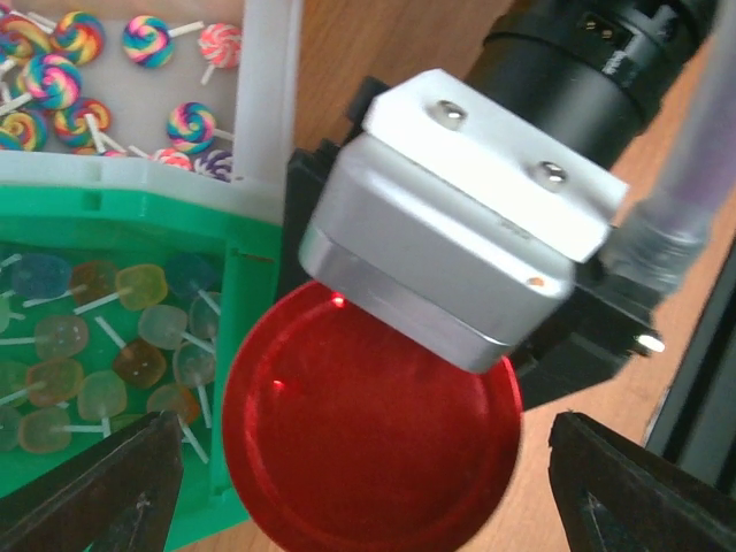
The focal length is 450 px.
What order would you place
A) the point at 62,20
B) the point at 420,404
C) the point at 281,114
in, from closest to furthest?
1. the point at 420,404
2. the point at 281,114
3. the point at 62,20

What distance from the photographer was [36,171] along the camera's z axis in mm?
146

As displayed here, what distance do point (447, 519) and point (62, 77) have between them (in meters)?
0.25

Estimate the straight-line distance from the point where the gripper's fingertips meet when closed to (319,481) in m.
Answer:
0.01

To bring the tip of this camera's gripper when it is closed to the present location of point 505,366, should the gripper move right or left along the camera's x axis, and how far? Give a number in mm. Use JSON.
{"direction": "right", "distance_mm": 27}

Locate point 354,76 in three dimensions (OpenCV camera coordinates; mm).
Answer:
(-5, -105, 233)

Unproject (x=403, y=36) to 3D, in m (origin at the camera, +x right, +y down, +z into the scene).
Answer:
(0.021, -0.128, 0.236)

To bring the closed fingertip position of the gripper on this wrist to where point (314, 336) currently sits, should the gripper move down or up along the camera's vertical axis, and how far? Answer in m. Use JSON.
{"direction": "up", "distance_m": 0.022}

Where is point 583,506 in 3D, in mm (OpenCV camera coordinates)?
(40, 41, 81)

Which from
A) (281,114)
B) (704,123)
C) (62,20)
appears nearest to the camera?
(704,123)

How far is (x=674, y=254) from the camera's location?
0.08 m

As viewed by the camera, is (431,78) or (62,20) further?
(62,20)

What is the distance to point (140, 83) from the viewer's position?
8.89 inches

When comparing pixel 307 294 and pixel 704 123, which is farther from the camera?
pixel 307 294

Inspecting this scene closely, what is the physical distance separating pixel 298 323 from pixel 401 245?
0.03 meters

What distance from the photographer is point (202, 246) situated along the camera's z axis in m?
0.19

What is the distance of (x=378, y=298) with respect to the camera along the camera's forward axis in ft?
0.27

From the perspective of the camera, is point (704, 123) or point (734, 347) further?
point (734, 347)

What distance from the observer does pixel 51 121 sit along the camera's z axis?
217 mm

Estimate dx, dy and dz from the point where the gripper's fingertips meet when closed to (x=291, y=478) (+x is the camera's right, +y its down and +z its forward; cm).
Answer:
(-1.6, 0.9, 0.2)

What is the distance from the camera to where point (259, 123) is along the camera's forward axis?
0.19m

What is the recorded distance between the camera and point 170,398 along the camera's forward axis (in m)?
0.21

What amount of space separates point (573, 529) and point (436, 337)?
46mm

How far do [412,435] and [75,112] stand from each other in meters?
0.22

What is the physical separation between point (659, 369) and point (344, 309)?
0.673ft

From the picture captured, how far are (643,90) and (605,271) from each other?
0.263ft

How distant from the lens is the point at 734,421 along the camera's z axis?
0.733ft
